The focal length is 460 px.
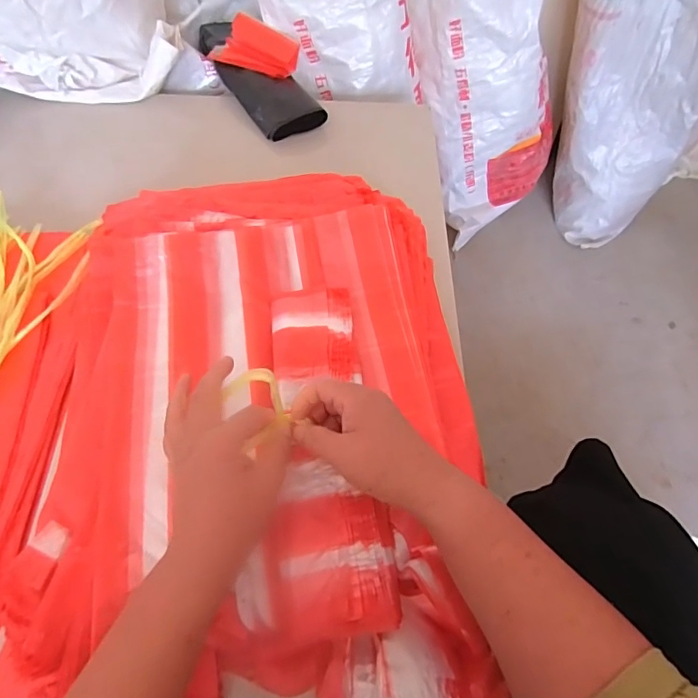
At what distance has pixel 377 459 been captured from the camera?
0.35 meters

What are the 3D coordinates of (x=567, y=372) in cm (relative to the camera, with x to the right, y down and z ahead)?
(48.2, 4.4, 103.1)

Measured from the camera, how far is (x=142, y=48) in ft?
2.40

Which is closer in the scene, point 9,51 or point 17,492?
point 17,492

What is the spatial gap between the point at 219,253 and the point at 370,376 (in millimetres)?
221

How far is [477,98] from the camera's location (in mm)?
886

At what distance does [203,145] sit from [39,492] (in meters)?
0.54

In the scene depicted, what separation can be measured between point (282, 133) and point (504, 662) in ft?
2.27

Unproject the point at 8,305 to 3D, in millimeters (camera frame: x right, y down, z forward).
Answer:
(-393, -53, 521)

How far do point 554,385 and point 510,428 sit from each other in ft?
0.47

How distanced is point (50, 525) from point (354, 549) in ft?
0.89

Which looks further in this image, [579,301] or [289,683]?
[579,301]

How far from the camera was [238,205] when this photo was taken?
22.39 inches

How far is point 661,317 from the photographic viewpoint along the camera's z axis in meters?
1.08

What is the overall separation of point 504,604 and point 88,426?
0.39 meters

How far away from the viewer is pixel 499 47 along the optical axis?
804 mm

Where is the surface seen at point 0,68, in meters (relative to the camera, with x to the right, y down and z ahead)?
(-0.562, -0.453, 0.681)

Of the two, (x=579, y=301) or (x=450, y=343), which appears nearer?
(x=450, y=343)

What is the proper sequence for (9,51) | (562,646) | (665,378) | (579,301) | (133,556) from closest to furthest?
(562,646)
(133,556)
(9,51)
(665,378)
(579,301)

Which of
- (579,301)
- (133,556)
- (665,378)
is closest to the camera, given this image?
(133,556)

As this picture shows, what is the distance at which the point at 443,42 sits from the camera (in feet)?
2.66

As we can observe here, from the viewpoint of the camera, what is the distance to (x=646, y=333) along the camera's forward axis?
3.427ft

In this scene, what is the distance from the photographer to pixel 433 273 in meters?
0.60
